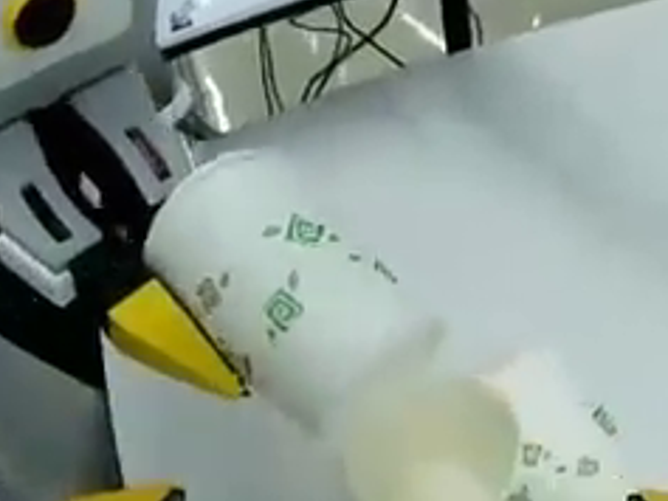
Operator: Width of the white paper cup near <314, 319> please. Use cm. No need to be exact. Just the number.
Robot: 5
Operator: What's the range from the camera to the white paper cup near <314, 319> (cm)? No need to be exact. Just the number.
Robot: 17
